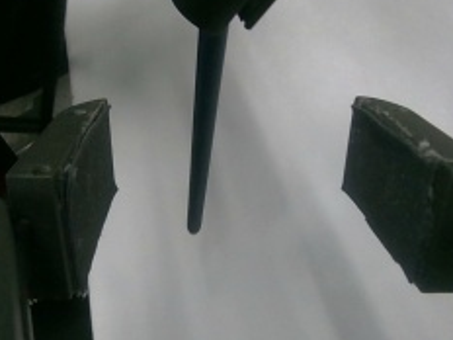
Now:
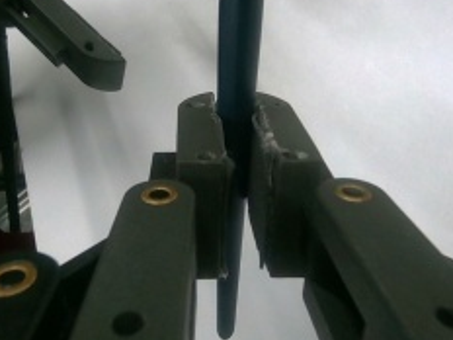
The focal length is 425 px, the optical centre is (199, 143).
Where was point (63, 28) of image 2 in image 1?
moved
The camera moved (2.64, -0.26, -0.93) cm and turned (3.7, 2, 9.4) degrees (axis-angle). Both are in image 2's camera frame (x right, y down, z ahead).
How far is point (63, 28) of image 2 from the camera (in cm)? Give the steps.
Same point in image 1: it moved, so can't triangulate
Estimated depth ≈ 13.3 cm
